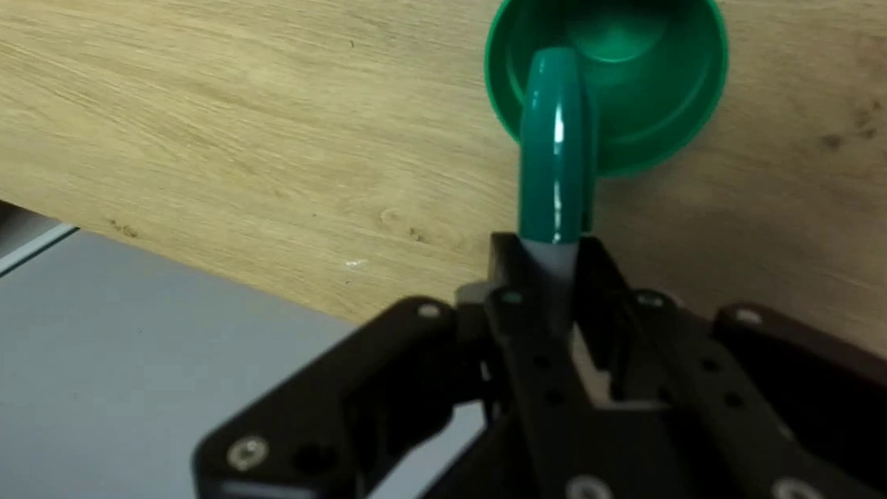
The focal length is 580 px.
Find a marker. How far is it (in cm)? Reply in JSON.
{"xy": [555, 155], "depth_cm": 15.2}
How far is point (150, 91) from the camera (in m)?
0.382
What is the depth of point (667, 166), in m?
0.298
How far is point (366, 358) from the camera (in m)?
0.104
